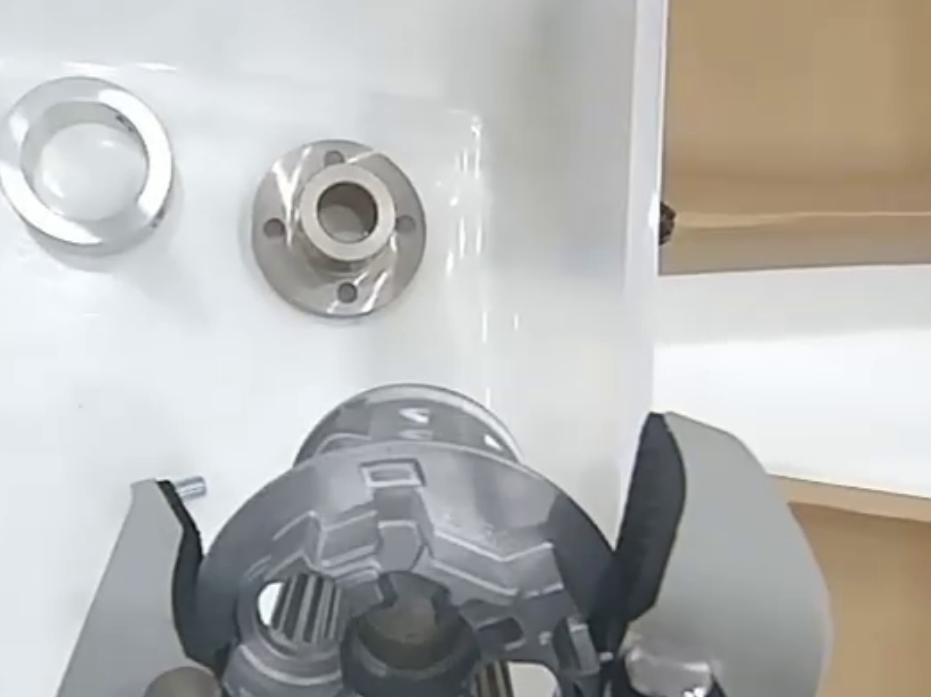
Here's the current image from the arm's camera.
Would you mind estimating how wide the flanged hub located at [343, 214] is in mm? 57 mm.
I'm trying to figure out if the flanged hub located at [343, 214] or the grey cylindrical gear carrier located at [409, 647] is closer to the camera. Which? The grey cylindrical gear carrier.
